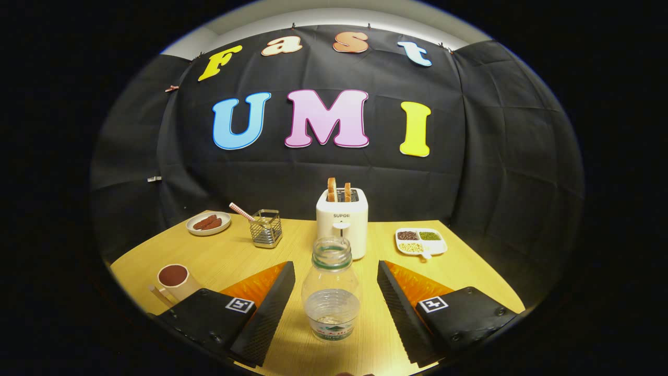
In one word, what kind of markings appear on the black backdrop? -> Letters
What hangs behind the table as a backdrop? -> A black cloth hangs behind the table.
The uncapped bottle at pixel (331, 292) is how far from the camera? -> 11.8 cm
Is the gap between the camera and the divided snack dish at pixel (421, 242) smaller than 63 cm? Reply YES or NO. -> YES
Depth reading at the sausage plate at pixel (209, 223)? -> 52.4 cm
please estimate depth for the surface at (217, 176) -> 68.8 cm
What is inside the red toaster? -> The toaster is white; it holds bread slices.
